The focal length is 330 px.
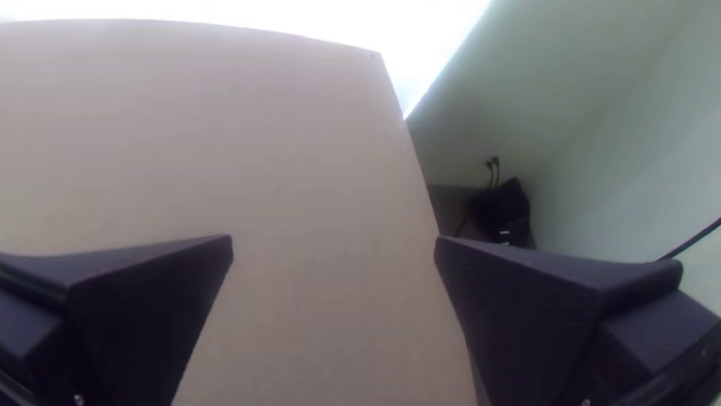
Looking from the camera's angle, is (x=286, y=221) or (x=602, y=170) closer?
(x=286, y=221)

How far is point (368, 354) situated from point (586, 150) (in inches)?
56.59

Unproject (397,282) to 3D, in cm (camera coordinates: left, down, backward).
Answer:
(-4.2, 8.9, -36.3)

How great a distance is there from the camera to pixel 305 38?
50.9 centimetres

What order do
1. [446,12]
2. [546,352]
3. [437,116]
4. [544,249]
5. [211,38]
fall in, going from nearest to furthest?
[546,352], [211,38], [446,12], [437,116], [544,249]

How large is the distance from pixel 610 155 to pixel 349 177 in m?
1.328

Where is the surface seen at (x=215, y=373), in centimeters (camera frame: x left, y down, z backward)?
(12.4, 15.7, -24.8)

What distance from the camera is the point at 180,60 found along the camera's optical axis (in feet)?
1.261

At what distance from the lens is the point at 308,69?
47.1 centimetres

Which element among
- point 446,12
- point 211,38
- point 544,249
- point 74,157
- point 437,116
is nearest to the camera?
point 74,157

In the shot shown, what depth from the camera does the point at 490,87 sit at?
0.972 m

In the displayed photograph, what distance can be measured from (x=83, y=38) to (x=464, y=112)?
3.563 feet

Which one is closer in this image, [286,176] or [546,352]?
[546,352]

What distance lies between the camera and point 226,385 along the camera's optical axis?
24.7 cm

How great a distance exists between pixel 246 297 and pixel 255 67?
320 millimetres

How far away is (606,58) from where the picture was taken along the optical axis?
2.853ft

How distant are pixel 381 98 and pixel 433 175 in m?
0.979

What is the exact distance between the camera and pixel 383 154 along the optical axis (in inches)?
17.52

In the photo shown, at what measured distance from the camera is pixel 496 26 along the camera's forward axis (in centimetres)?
75.4

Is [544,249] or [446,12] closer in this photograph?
[446,12]

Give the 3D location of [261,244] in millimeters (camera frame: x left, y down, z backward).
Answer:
(99, 43, -324)

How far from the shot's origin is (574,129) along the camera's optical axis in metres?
1.248

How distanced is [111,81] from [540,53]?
1.086 m
